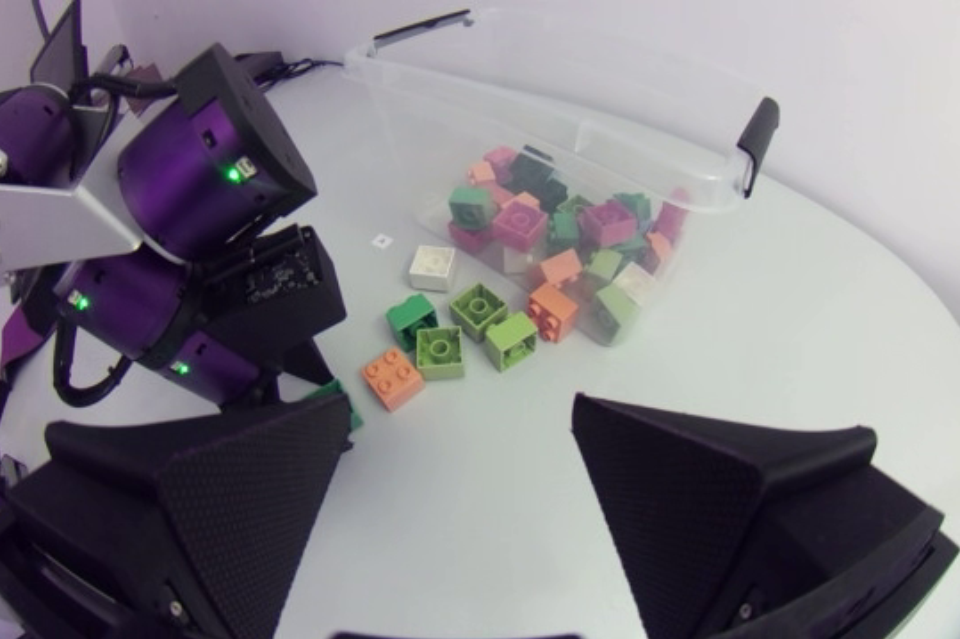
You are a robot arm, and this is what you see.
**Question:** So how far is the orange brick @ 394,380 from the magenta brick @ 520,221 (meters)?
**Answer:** 0.136 meters.

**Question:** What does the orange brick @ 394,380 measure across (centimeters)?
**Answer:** 3.0 centimeters.

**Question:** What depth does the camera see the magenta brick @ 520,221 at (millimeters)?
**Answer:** 265 millimeters.

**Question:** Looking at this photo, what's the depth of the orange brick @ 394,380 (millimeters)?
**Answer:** 268 millimeters.

